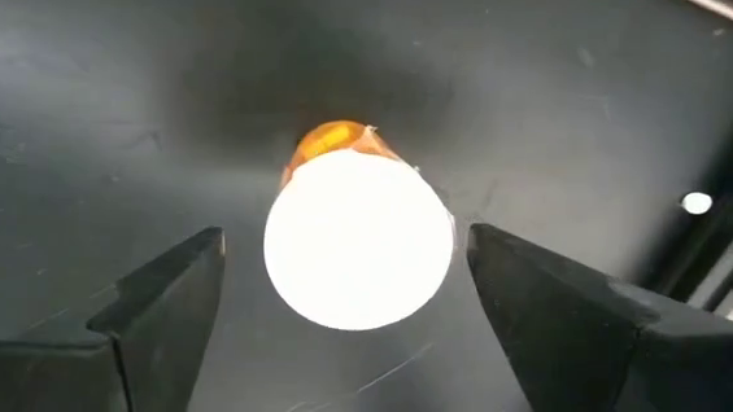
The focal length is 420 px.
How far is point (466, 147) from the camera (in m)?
0.161
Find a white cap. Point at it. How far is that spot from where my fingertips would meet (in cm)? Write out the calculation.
Where the fingertips would meet: pixel (356, 245), depth ≈ 10.9 cm
White cap: pixel (360, 242), depth ≈ 10.2 cm
Ahead = object depth - fingertip depth = 10.2 - 10.9 = -0.7 cm
Right of the fingertips ≈ 0.0 cm
Down from the fingertips ≈ -0.2 cm
Total distance = √(ahead² + right² + down²) = √((-0.7)² + 0.0² + (-0.2)²) = 0.7 cm
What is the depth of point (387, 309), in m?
0.107
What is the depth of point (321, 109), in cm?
15.8
